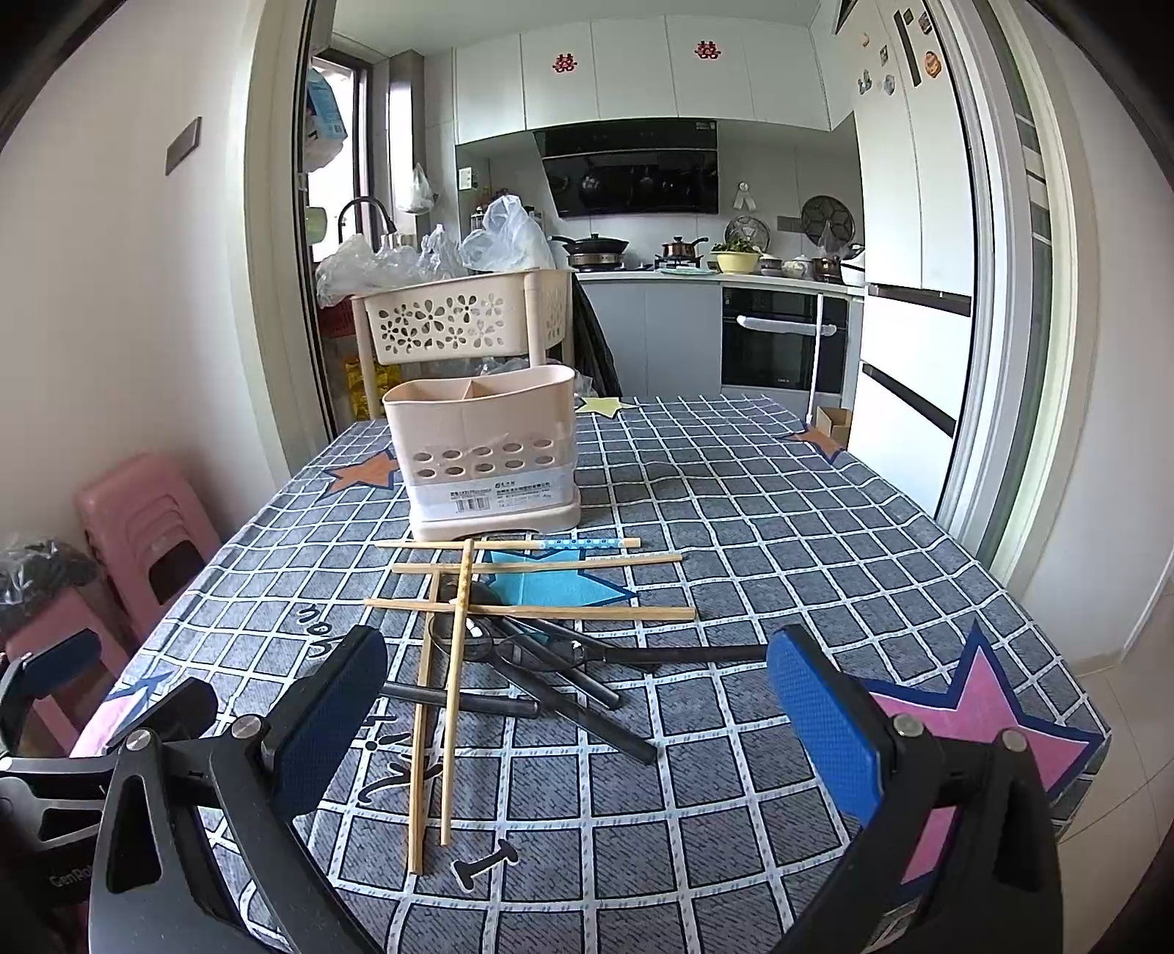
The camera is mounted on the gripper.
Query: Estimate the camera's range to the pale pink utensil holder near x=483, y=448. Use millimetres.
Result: approx. 349 millimetres
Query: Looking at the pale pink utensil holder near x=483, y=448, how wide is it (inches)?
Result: approx. 5.7 inches
